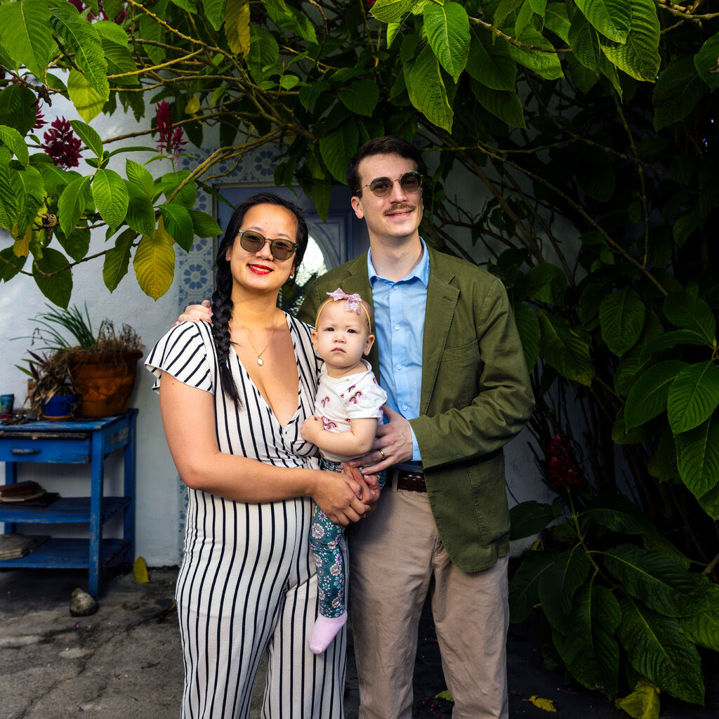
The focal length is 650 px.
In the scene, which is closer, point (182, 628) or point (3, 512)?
point (182, 628)

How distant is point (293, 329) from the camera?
171cm

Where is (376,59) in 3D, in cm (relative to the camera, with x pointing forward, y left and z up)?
(214, -5, 99)

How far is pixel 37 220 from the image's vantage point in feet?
4.72

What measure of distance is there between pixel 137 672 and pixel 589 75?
272cm

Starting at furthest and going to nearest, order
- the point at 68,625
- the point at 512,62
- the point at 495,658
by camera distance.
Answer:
the point at 68,625 > the point at 495,658 > the point at 512,62

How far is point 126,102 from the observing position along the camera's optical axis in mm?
2951

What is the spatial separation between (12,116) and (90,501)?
248cm

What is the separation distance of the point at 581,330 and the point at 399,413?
1035 mm

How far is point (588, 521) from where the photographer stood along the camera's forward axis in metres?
2.54

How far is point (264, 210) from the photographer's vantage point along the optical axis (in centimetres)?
159

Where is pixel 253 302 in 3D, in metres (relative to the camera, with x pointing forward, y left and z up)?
(1.61, 0.26, 0.14)

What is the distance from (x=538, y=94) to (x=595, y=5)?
193 centimetres

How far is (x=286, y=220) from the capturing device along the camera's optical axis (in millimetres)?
1604

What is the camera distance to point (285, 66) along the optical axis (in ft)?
7.07

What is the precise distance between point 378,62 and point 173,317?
203 centimetres

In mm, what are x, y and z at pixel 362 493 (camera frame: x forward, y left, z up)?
(1543, -8, -320)

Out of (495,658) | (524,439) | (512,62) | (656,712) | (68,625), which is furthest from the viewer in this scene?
(524,439)

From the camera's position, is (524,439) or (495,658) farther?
(524,439)

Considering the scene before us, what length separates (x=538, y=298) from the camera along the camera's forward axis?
7.15 ft

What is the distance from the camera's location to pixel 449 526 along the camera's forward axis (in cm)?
169

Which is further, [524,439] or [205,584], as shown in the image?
[524,439]

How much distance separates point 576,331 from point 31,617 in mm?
2833
